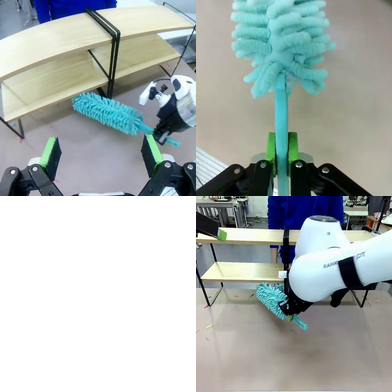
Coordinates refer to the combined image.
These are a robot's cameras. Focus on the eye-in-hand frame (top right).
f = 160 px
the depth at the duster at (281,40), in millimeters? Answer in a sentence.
From the viewpoint of this photo, the duster at (281,40) is 94 mm away.
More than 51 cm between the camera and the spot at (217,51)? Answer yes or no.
no
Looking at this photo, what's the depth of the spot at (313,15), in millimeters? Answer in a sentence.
From where the picture was taken, the spot at (313,15) is about 97 mm away.
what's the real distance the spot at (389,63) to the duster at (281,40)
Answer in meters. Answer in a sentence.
The segment joining the spot at (389,63) and the duster at (281,40) has a length of 0.233 m.
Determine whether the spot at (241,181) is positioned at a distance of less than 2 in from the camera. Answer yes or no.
no
